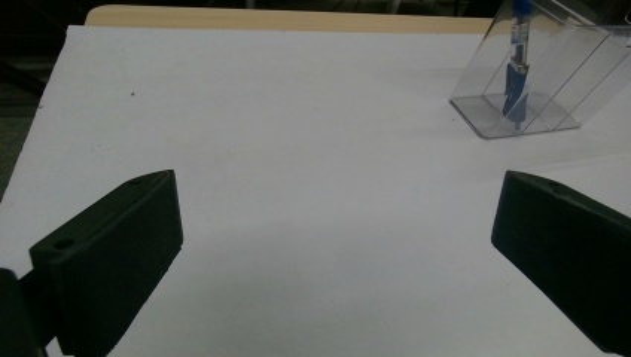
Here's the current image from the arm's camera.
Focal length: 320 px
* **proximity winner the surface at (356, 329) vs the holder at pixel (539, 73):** The surface at (356, 329)
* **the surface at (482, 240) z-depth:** 8.2 inches
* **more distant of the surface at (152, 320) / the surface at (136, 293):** The surface at (152, 320)
